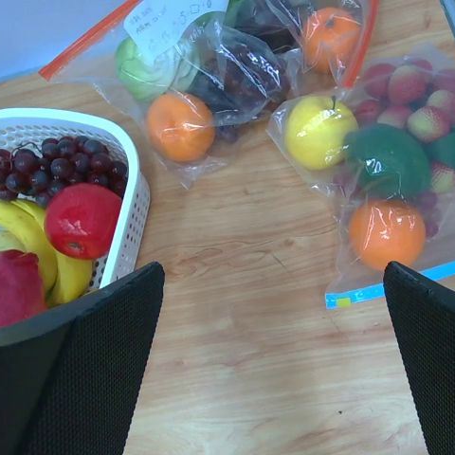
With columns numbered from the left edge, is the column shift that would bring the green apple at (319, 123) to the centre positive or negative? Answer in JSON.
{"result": "negative"}
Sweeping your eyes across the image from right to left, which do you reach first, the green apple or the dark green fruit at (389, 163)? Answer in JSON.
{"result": "the dark green fruit"}
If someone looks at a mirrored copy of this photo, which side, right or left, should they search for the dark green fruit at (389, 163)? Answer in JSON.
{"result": "left"}
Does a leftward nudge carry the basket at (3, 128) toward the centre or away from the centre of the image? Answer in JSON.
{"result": "away from the centre"}
